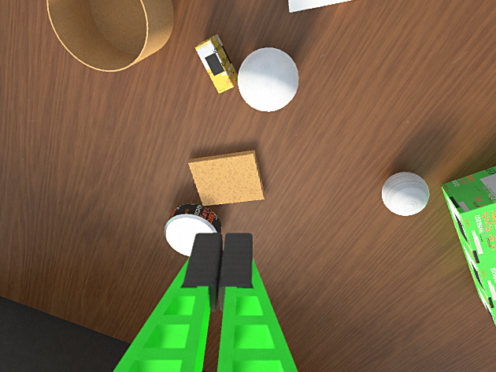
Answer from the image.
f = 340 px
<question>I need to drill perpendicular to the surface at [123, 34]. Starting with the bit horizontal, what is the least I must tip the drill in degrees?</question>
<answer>90 degrees</answer>
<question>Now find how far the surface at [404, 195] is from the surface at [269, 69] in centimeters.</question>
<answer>22.6 centimetres</answer>
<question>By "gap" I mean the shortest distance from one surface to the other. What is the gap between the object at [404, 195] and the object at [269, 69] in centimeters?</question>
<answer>16.9 centimetres</answer>
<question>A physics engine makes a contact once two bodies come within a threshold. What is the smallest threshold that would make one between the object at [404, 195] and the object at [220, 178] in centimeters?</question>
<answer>16.1 centimetres</answer>
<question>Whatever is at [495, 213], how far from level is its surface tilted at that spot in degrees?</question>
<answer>0 degrees</answer>
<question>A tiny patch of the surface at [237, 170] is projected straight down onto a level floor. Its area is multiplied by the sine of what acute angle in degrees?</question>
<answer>90 degrees</answer>
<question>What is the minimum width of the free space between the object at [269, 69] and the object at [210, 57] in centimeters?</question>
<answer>0.5 centimetres</answer>
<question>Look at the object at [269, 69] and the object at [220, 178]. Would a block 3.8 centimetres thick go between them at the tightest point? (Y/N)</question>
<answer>Y</answer>
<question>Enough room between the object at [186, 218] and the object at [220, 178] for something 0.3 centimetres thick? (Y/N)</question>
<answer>Y</answer>
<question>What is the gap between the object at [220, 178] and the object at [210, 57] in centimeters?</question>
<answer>9.4 centimetres</answer>
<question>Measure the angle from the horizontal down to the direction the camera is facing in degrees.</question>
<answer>57 degrees</answer>
